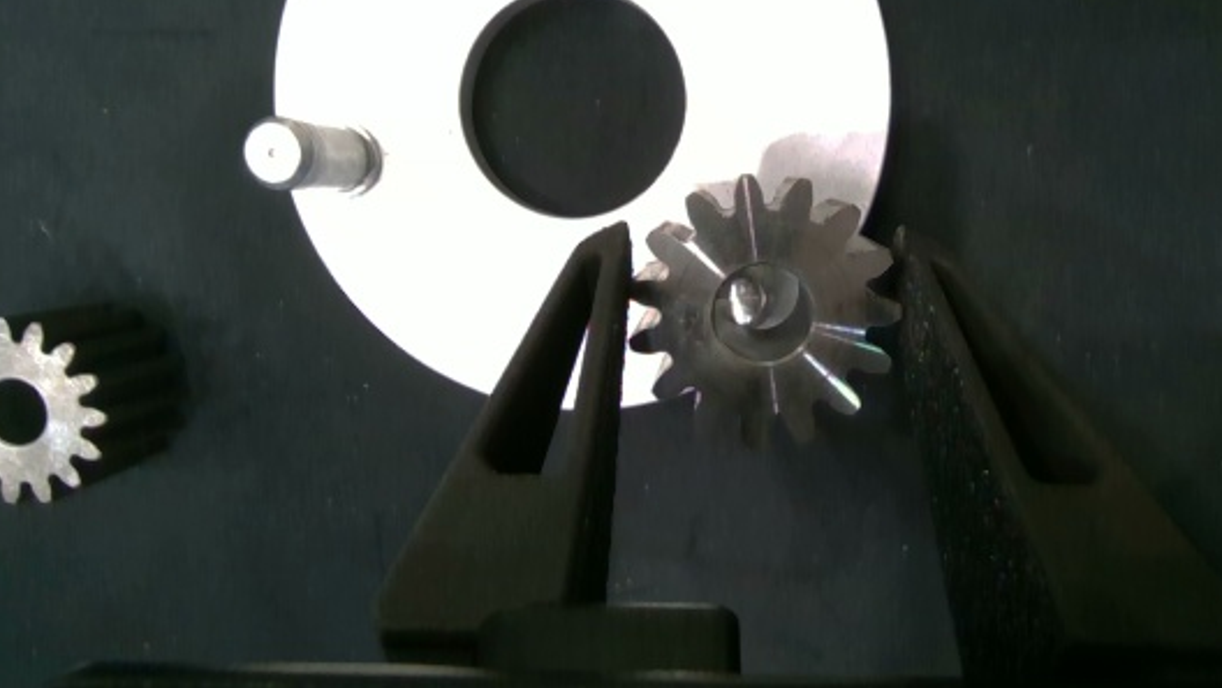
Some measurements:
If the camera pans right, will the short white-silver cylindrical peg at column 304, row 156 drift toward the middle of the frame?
No
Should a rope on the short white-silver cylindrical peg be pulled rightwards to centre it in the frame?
Yes
